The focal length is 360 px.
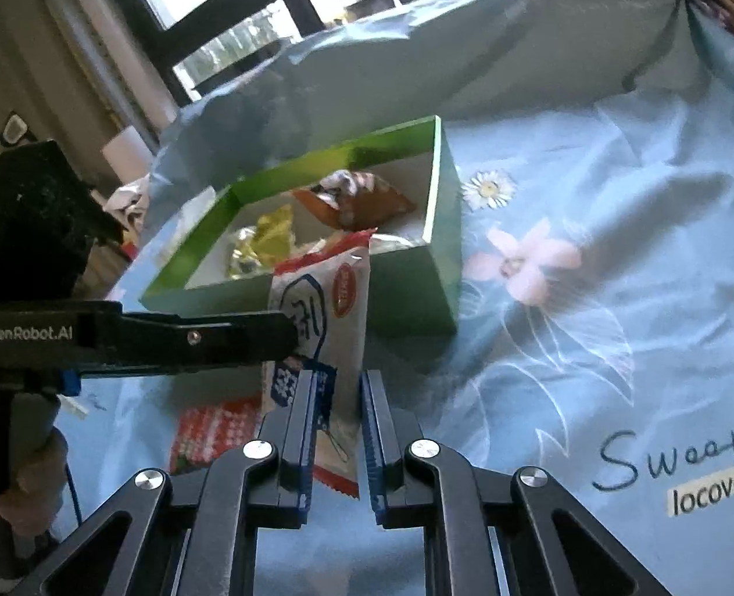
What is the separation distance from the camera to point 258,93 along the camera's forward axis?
579mm

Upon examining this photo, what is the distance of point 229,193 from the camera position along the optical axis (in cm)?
40.6

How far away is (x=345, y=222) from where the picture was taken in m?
0.313

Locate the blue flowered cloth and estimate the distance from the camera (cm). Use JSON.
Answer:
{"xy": [601, 297], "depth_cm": 18.8}

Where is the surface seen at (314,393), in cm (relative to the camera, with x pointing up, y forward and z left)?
(-2.9, 10.4, 1.5)

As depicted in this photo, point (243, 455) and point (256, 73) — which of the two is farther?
point (256, 73)

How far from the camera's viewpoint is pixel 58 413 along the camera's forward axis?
32.4 cm

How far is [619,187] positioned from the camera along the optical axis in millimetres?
230

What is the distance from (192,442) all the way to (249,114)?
608 millimetres

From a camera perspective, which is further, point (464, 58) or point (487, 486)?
point (464, 58)

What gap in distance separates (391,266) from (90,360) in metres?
0.149

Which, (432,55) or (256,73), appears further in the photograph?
(256,73)

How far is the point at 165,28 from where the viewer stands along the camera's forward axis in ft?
3.205

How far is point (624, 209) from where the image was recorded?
209 millimetres

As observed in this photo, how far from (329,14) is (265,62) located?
0.692 meters

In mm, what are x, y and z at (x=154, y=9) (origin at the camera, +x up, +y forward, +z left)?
(1178, 903, 831)

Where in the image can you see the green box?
(441, 215)

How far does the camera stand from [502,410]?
16.8cm

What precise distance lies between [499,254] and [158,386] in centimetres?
32.0
